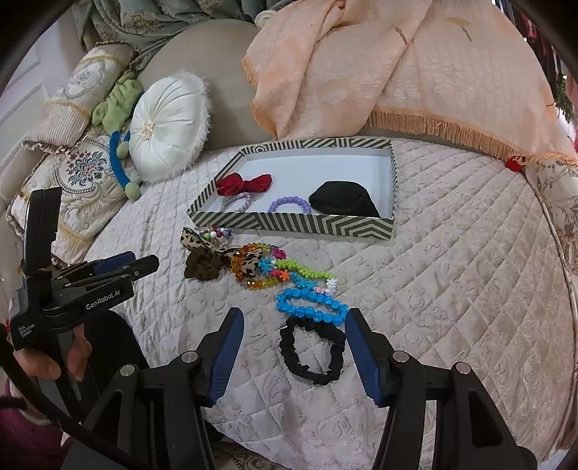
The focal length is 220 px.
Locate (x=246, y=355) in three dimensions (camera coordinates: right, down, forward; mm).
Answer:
(-45, 101, 209)

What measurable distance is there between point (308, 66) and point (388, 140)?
271mm

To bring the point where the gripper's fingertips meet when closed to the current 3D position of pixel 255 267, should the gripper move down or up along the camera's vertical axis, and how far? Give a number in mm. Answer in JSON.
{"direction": "up", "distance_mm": 24}

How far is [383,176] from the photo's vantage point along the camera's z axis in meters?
0.34

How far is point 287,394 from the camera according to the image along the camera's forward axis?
0.582 ft

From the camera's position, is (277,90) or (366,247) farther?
(277,90)

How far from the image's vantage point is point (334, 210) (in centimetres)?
28.1

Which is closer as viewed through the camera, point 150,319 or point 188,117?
point 150,319

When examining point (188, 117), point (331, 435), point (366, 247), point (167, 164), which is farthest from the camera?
point (167, 164)

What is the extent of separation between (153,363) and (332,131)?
1.883 feet

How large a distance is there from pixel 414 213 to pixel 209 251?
0.29 metres

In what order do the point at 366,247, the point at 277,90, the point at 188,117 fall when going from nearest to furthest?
1. the point at 366,247
2. the point at 277,90
3. the point at 188,117

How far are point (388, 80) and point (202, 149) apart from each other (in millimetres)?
517

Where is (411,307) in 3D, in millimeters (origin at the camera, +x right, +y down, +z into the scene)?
(122, 51, 197)

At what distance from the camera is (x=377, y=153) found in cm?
37.5

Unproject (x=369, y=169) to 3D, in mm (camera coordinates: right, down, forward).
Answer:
(140, -154, 356)

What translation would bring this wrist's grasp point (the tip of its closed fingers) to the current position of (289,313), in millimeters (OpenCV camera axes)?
(-3, 20, 85)

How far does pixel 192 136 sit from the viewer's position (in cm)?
52.0

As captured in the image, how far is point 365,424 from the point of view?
0.470 feet

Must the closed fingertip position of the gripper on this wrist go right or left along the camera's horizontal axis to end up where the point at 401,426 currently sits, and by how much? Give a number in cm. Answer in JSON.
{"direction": "right", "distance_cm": 3.0}

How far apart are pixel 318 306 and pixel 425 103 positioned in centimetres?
46.1

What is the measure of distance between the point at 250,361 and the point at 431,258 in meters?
0.23

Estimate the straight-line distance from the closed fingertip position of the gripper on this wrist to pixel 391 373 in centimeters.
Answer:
7.1

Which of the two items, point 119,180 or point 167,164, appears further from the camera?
point 119,180

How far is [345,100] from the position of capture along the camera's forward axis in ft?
1.29

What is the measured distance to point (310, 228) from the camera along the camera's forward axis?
0.933ft

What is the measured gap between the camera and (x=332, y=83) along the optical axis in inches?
15.10
